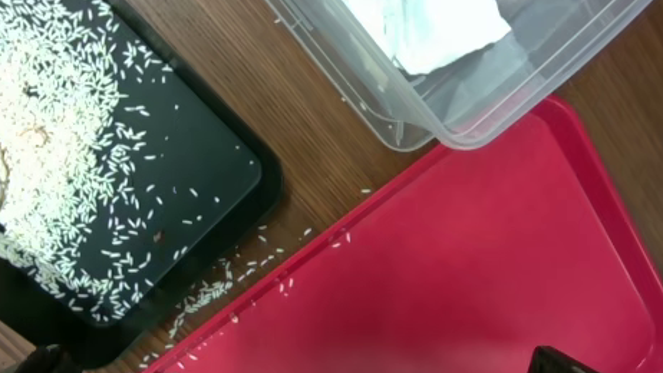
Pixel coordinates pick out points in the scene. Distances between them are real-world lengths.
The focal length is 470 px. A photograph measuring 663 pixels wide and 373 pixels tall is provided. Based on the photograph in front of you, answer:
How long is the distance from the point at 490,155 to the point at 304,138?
0.459ft

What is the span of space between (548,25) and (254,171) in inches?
8.92

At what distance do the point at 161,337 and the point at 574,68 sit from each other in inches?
12.17

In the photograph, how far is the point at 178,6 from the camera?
0.291 m

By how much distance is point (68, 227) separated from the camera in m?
0.296

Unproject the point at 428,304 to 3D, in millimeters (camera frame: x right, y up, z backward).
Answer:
(75, -93, -367)

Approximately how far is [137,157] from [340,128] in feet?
0.453

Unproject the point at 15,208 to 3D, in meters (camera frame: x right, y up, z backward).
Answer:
(-0.204, -0.014, -0.286)

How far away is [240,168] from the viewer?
1.032ft

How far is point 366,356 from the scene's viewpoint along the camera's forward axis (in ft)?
1.192

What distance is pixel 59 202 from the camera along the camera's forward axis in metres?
0.292

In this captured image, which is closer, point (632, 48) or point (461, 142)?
point (461, 142)

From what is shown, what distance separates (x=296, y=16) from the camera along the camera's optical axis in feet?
0.991

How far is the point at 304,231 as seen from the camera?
33.5 centimetres

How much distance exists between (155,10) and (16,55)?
88 mm

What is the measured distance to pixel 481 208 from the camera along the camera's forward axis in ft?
1.185

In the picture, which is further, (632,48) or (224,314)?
(632,48)

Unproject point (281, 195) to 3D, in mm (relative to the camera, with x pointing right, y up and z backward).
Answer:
(-35, -7, -326)

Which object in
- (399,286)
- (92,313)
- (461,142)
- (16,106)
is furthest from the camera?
(399,286)

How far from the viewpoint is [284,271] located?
335 mm

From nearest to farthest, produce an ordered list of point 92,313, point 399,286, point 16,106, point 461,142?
point 461,142 → point 16,106 → point 92,313 → point 399,286

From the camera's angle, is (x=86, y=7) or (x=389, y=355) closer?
(x=86, y=7)

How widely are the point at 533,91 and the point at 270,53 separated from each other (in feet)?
0.530
